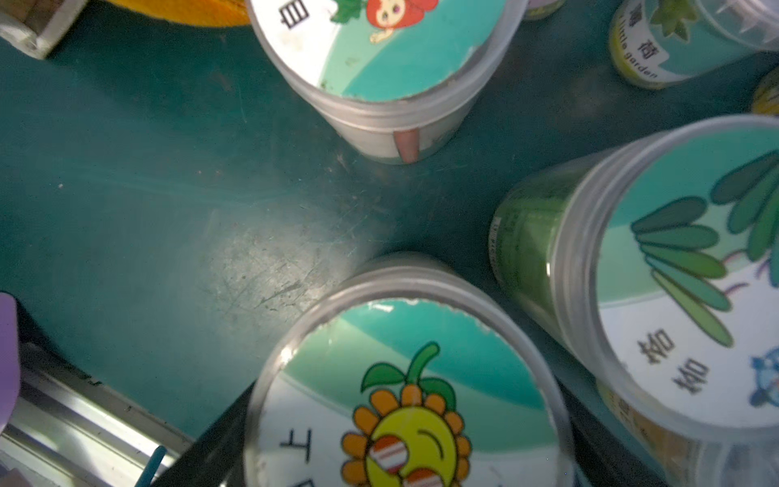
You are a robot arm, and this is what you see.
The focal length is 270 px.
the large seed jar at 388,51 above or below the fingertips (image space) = above
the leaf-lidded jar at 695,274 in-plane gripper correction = right: 7 cm, up: 5 cm
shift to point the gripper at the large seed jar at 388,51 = left: 1 cm, up: 10 cm
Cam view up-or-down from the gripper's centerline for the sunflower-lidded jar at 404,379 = up
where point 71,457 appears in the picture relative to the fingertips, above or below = below
